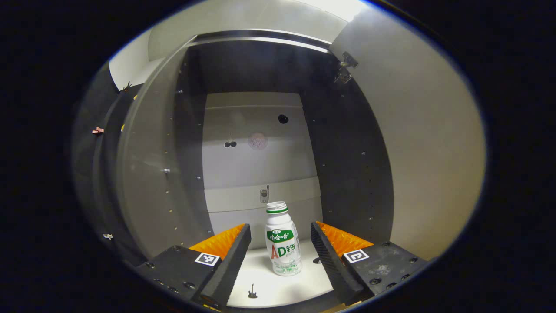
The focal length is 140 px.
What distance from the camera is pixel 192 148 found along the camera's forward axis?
28.9cm

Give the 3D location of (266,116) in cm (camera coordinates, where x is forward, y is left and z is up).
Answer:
(46.2, 3.8, 16.6)

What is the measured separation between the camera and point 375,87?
17.3cm

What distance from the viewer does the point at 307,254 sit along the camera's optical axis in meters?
0.298

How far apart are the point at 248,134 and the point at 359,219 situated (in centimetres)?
41.9

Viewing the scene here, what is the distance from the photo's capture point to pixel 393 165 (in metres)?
0.171

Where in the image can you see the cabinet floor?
[269, 287]

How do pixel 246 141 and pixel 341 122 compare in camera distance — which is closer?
pixel 341 122

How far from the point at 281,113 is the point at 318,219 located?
17.54 inches

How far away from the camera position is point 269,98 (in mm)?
478

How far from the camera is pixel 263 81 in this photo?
408mm

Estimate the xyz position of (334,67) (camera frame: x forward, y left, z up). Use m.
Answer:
(0.261, -0.145, 0.265)

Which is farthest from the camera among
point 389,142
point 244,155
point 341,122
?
point 244,155

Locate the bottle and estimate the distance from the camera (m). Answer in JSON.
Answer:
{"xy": [282, 240], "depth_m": 0.203}

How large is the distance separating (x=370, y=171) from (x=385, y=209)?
93 millimetres

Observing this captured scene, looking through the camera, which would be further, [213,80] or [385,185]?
[213,80]

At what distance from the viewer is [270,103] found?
475 millimetres

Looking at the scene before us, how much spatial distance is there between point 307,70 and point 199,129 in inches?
15.14

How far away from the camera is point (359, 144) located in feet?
0.843
